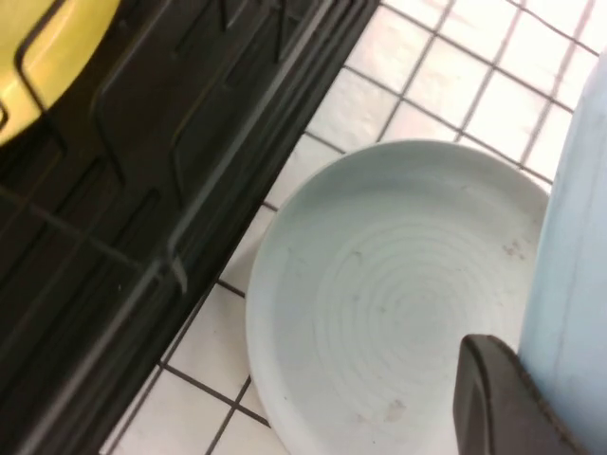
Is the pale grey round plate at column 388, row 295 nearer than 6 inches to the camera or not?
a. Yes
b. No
b
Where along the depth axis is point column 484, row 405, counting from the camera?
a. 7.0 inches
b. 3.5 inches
b
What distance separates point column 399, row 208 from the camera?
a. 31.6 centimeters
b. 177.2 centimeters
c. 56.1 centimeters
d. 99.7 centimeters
a
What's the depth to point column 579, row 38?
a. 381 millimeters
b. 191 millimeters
a
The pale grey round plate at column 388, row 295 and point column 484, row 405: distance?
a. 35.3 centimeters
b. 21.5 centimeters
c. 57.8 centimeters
b
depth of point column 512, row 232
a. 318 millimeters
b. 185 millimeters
a
